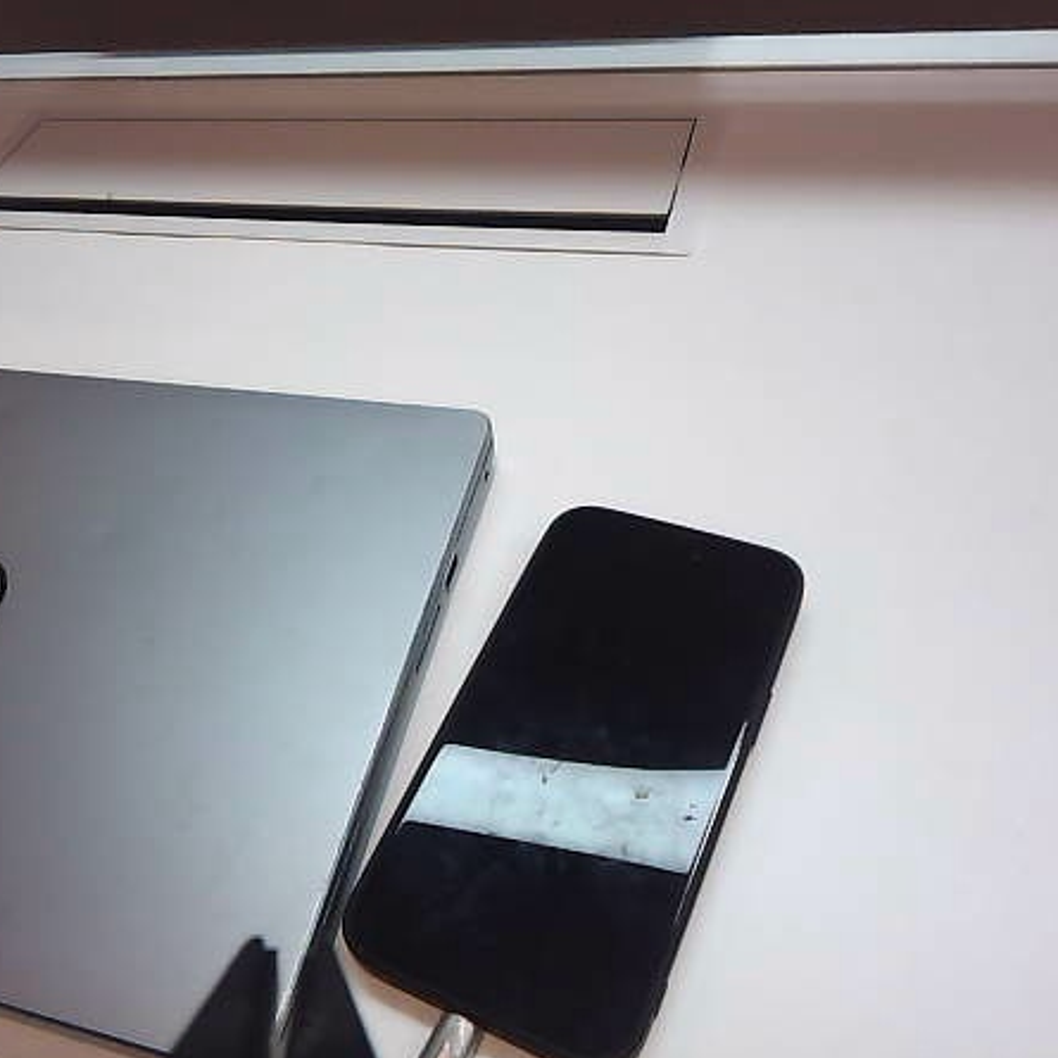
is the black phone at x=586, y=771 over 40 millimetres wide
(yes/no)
yes
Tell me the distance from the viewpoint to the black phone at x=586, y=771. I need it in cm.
29.6 centimetres
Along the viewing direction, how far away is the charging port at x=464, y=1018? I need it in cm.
26.6 centimetres
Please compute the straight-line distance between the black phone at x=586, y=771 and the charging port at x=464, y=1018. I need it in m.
0.072 metres
